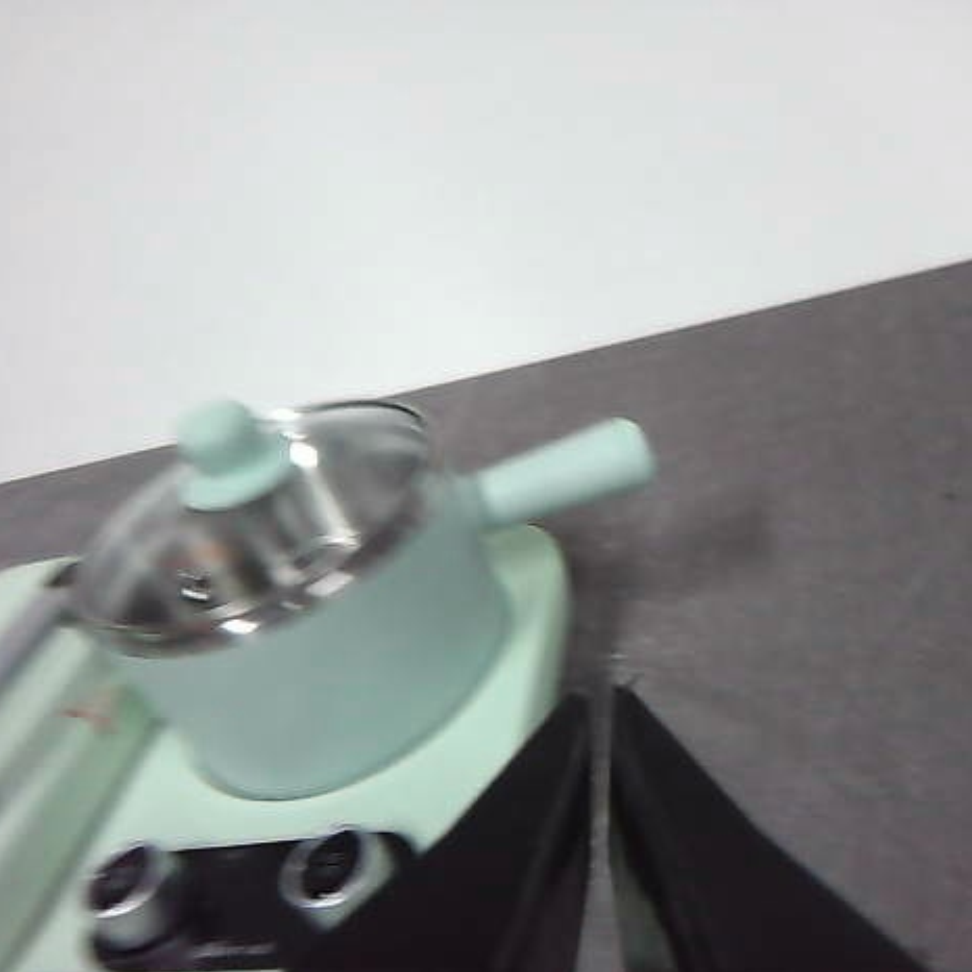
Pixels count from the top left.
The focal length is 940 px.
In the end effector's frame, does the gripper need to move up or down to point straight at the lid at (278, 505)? Down
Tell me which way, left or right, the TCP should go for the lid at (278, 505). Left
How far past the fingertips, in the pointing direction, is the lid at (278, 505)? Roughly 0.245 metres
